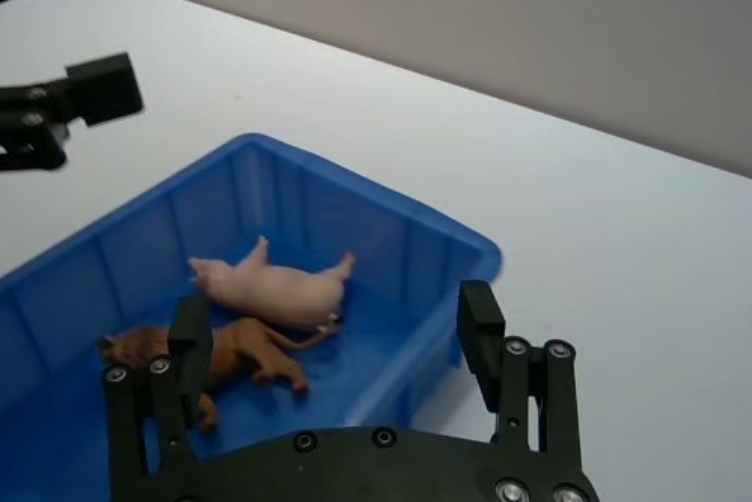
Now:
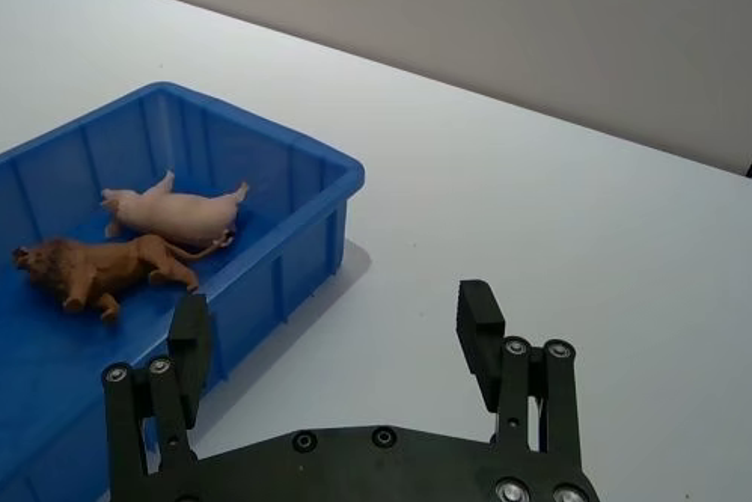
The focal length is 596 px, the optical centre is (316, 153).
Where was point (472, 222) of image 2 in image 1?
[611, 297]
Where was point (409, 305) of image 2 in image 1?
hidden
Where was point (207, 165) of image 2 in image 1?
[302, 226]
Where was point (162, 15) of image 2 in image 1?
[233, 37]
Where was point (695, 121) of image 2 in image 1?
out of view
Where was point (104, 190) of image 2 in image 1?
[191, 259]
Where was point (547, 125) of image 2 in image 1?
[681, 170]
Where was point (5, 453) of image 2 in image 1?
out of view
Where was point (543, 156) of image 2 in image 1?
[682, 209]
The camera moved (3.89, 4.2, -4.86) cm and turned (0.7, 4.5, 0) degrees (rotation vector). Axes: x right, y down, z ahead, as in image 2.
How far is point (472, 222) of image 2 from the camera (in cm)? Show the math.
Same point in image 1: (611, 297)
Lens distortion: small
Corrected for the turn = (611, 297) rotated by (-0.7, -4.5, 0) degrees = (556, 300)
Parallax in x = 556 - 472 = 84 px
Pixels from centre = 556 - 316 = 240 px
Depth = (focal length × move right - pixels from centre × move ahead) / parallax = (596 × 3.89 - 240 × (-4.86)) / 84 = (2318.44 - (-1166.4)) / 84 = 3484.84 / 84 = 41.5 cm
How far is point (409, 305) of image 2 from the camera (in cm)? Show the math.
Same point in image 1: hidden, so can't triangulate
Estimated depth ≈ 34.7 cm
